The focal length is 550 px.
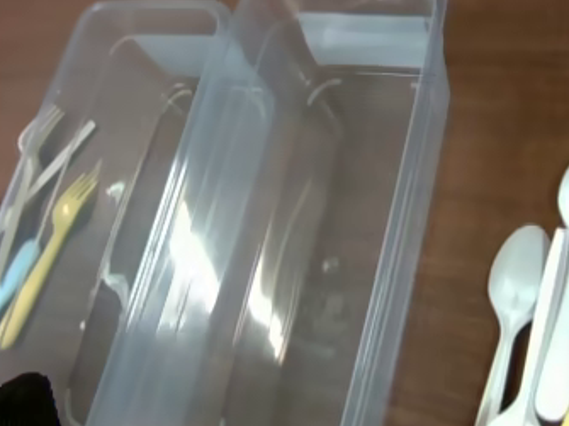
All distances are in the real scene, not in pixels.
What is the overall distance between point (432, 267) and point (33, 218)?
35.0 centimetres

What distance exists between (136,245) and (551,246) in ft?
0.993

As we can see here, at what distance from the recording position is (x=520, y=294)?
31.3cm

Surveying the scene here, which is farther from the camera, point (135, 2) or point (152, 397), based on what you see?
point (135, 2)

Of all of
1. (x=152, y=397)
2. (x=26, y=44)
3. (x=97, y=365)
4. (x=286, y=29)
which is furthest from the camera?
(x=26, y=44)

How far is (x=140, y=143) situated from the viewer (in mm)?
475

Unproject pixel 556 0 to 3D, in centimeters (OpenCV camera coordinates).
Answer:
(18.7, -14.6, 36.1)

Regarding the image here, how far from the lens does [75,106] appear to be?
1.707 ft

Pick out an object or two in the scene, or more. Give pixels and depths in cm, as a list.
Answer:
- forks [14, 263]: 48.3 cm

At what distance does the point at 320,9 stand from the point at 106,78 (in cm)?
17.8

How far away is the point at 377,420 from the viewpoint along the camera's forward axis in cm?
32.5

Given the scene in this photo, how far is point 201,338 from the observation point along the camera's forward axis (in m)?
0.392

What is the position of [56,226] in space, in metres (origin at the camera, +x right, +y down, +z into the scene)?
(-0.190, 0.011, 0.478)

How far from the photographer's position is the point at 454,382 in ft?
1.054

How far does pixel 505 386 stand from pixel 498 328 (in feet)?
0.108

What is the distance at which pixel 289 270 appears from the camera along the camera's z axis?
0.384 meters

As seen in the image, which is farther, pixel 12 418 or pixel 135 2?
pixel 135 2

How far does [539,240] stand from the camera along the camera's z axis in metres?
0.320
